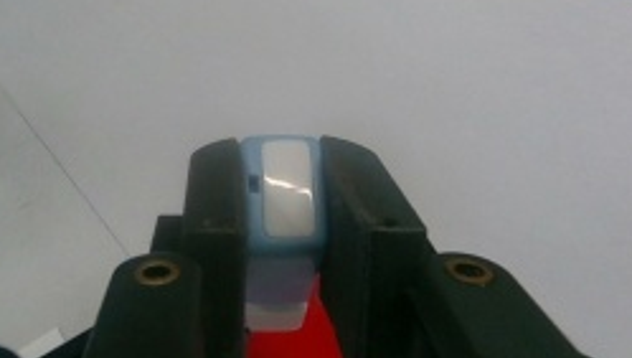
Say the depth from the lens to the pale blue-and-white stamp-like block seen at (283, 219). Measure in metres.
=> ~0.090m
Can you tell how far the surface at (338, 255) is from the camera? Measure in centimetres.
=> ~8.5cm
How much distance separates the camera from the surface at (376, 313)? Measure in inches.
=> ~3.1in
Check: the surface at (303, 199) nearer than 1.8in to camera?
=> no
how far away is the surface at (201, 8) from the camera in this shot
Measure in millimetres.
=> ~319mm
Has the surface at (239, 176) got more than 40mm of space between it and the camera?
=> yes
